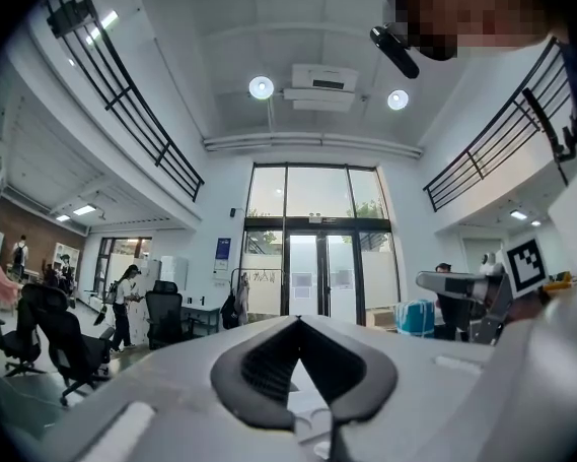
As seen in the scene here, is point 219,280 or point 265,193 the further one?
point 265,193

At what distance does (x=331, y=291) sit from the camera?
9.074 feet

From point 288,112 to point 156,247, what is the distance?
4.59 meters

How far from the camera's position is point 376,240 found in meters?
3.08

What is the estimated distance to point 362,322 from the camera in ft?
8.20

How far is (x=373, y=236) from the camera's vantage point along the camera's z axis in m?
3.12

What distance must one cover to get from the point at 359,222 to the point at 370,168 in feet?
6.00

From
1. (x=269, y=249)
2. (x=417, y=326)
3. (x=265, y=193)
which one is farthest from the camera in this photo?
(x=265, y=193)

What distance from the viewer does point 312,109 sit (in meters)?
2.92

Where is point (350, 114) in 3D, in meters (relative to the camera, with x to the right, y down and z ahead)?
(1.595, -3.087, 3.307)

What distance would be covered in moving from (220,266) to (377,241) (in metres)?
3.32

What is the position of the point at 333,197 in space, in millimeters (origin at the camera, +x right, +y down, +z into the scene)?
(1041, -790, 3460)

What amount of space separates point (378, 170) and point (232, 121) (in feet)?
13.84

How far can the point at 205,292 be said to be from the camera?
2.58 m

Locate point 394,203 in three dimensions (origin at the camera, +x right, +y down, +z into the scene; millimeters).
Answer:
(2444, -651, 3069)

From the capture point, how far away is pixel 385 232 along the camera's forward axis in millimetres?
3128

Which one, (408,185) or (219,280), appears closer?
(219,280)

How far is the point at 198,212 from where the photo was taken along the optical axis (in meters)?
2.95

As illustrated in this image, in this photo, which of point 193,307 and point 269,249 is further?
point 269,249

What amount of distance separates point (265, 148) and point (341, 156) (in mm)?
1949

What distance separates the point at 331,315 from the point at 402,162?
434.9cm

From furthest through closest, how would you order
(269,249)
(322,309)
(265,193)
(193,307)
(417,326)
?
(265,193) > (269,249) > (322,309) > (193,307) > (417,326)

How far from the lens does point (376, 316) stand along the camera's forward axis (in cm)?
215.5
